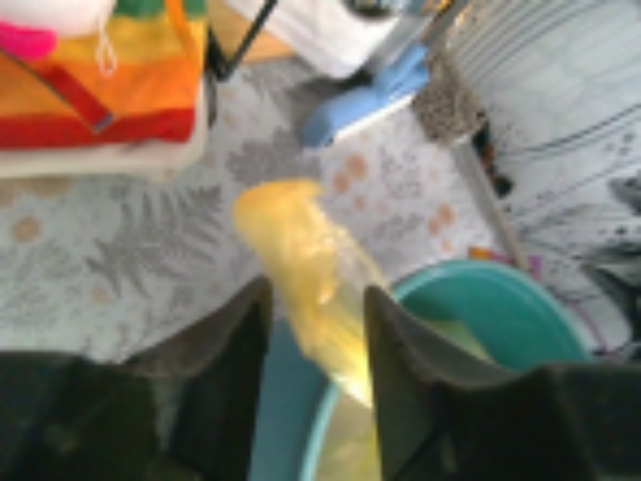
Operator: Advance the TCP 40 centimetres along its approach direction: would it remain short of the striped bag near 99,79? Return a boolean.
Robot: False
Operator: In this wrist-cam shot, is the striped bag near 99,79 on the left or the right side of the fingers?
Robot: Left
